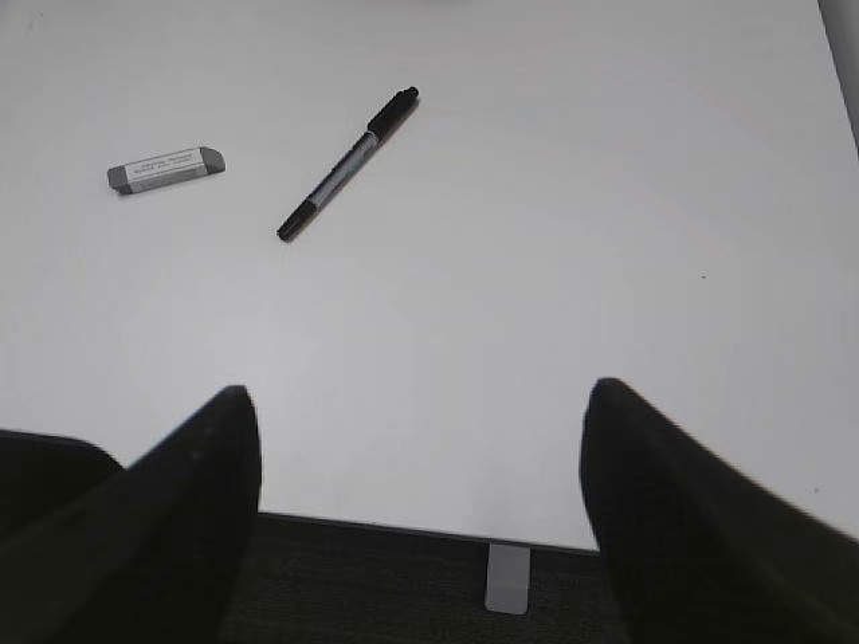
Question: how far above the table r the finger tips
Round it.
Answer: 21 cm

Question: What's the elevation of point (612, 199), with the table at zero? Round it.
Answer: 0 cm

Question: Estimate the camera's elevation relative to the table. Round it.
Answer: 33 cm

